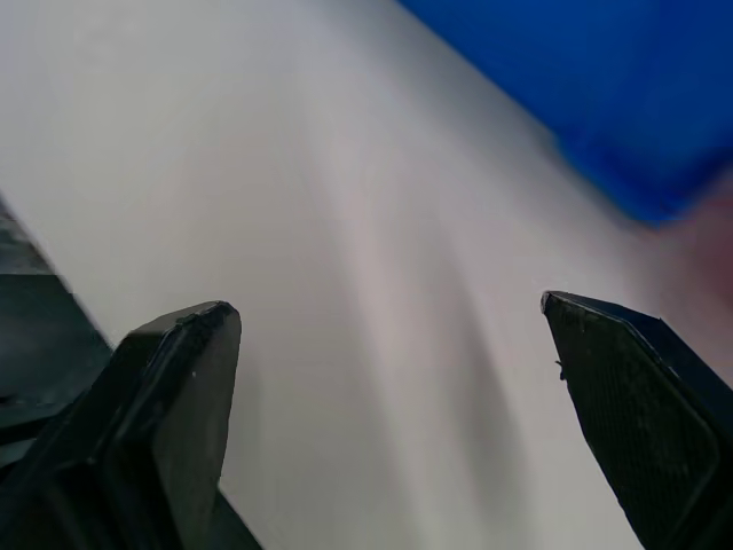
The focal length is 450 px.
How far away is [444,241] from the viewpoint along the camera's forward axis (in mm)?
165

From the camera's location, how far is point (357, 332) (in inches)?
6.17

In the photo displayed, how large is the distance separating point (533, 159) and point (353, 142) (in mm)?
71

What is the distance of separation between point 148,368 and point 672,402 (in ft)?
0.239

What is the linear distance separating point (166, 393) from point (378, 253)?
11.5cm

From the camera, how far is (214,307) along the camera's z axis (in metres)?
0.089

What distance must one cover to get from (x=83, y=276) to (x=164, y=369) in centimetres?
12.3

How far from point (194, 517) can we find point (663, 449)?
0.068m

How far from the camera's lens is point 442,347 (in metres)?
0.152

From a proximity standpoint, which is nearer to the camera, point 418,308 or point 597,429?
point 597,429

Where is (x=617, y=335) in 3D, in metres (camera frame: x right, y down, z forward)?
(0.041, 0.010, 0.072)

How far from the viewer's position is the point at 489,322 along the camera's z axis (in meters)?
0.152

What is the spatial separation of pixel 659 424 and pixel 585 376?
20mm

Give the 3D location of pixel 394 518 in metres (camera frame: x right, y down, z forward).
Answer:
(0.008, 0.071, 0.127)

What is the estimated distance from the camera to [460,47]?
19.1 cm

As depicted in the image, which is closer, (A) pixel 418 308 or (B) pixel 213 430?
(B) pixel 213 430

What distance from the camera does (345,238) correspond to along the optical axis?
0.561 feet

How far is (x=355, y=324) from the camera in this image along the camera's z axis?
0.158 m

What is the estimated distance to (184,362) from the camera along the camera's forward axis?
0.066 metres

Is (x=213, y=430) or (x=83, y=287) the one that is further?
(x=83, y=287)

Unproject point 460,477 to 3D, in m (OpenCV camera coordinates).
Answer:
(0.029, 0.062, 0.135)
